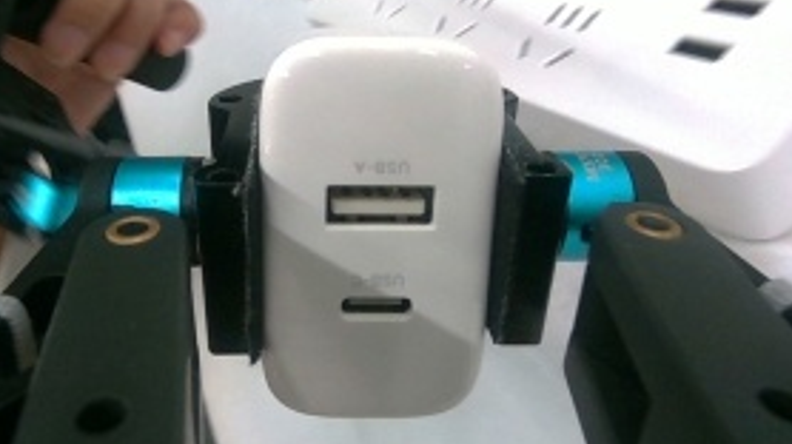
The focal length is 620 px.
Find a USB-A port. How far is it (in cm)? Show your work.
Location: (354, 203)
Opposite edges: (326, 204), (431, 204)
Size in the image = 431 − 326 = 105 px
Physical size ≈ 1.5 cm
Depth = focal length × physical size ÷ size in the image = 620 × 1.5 ÷ 105 = 8.9 cm
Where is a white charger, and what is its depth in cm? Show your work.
Location: (380, 126)
Opposite edges: (381, 38), (381, 414)
Size in the image = 414 − 38 = 376 px
Physical size ≈ 5.7 cm
Depth = focal length × physical size ÷ size in the image = 620 × 5.7 ÷ 376 = 9.4 cm
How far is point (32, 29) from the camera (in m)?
0.19
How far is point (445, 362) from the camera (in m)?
0.10
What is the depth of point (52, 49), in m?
0.19
